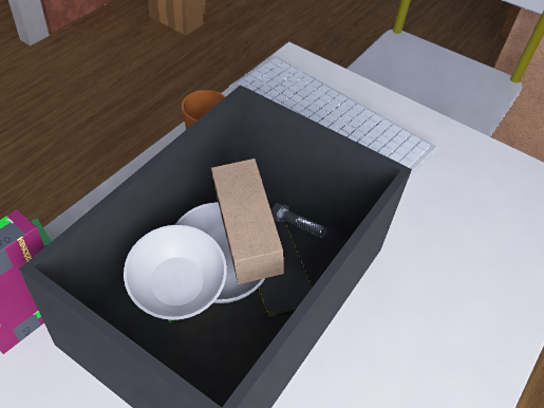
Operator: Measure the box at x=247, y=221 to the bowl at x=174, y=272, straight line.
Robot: Approximately 11.1 cm.
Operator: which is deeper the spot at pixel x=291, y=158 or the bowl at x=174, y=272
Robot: The spot at pixel x=291, y=158 is deeper.
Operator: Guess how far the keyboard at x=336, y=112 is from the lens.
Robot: Maybe 99.1 cm.
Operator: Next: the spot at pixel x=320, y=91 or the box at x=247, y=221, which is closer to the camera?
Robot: Going with the box at x=247, y=221.
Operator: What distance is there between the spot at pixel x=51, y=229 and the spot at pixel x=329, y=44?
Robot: Best guess: 194.4 cm.
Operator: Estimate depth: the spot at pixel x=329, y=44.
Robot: Roughly 250.8 cm from the viewpoint.
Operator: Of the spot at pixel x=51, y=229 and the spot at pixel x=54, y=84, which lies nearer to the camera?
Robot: That would be the spot at pixel x=51, y=229.
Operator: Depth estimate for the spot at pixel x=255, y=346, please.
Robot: Estimated at 71.1 cm.
